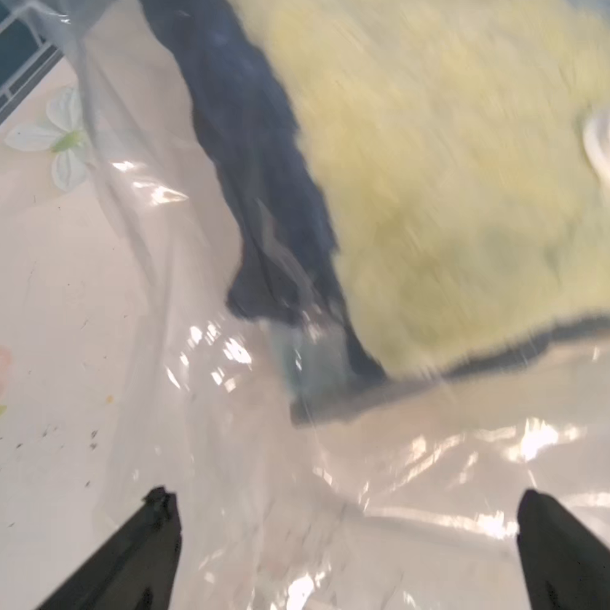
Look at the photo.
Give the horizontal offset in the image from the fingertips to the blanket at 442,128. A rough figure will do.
41 millimeters right
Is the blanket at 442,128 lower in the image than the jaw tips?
no
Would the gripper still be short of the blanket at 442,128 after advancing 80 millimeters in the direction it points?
yes
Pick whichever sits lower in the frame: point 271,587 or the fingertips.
point 271,587
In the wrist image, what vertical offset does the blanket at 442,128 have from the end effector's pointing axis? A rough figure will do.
57 millimeters up
